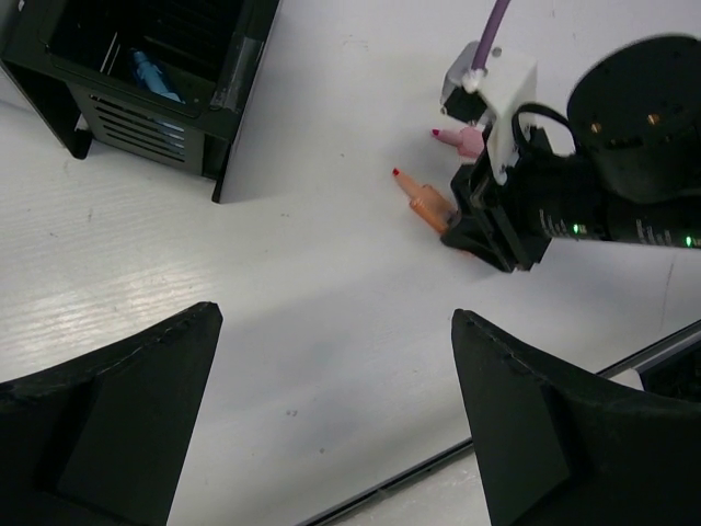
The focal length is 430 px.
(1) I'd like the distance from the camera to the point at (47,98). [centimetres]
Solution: Estimated at 24.2 cm.
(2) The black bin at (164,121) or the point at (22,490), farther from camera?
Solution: The black bin at (164,121) is deeper.
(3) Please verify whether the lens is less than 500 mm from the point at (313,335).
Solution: yes
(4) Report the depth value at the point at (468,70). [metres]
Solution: About 0.252 m.
